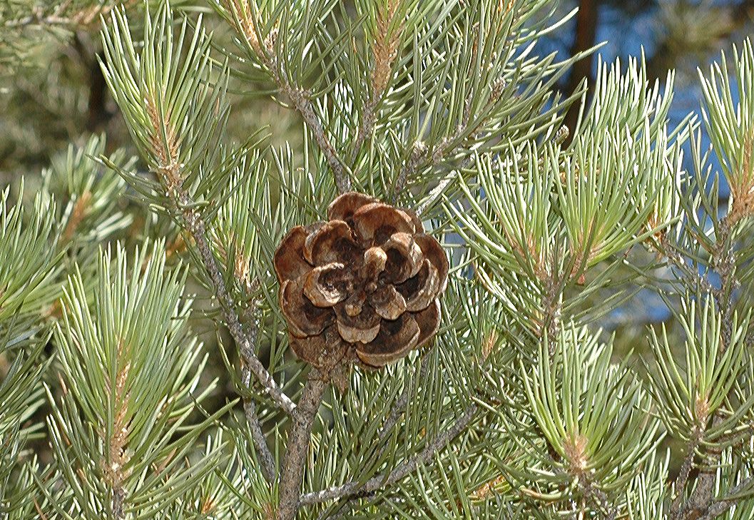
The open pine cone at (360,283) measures 2.0 inches across.
